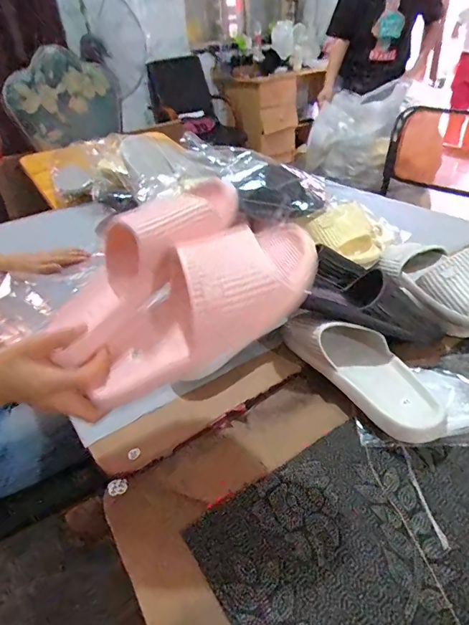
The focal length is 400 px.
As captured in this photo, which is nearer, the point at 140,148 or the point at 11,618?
the point at 11,618

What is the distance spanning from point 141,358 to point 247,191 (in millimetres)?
533

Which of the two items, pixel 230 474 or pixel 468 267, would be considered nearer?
pixel 230 474

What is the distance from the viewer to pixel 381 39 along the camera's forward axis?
184.9cm

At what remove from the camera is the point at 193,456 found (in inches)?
19.46

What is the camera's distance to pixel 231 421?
527 millimetres

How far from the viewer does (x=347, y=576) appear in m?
0.37

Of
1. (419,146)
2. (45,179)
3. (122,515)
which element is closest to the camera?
(122,515)

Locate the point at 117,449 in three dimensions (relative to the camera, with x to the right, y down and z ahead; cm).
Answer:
(-14.4, 16.9, 49.6)

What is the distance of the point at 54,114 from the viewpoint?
1592 mm

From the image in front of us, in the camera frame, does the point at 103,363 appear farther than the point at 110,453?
No

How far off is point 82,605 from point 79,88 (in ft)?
5.05

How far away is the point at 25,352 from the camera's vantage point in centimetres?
38.9

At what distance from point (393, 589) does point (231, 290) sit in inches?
12.10

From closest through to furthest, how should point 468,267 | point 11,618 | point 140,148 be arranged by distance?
point 468,267 < point 11,618 < point 140,148

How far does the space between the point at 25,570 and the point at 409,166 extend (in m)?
1.89

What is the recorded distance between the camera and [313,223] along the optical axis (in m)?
0.79

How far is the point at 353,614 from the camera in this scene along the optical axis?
350 millimetres

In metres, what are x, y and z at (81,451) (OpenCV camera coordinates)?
(-0.289, 0.264, 0.758)

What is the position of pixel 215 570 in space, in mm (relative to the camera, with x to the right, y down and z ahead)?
(-18, 246, 383)

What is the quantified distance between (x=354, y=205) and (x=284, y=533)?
62.2 cm

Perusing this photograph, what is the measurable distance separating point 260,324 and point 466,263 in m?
0.42

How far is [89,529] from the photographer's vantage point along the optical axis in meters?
0.84
